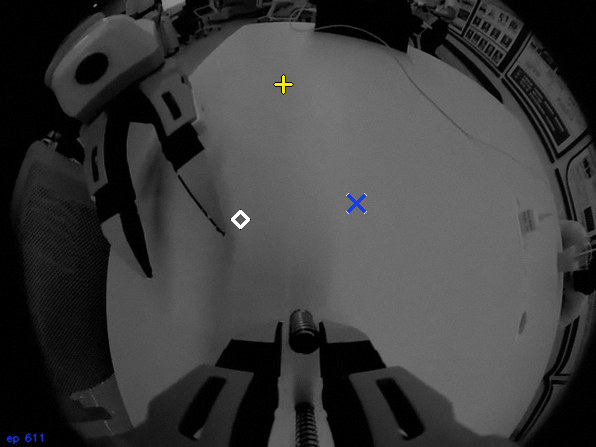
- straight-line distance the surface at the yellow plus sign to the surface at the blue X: 0.183 meters
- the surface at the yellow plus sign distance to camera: 0.202 meters
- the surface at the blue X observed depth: 0.162 meters
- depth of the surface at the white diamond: 0.155 meters
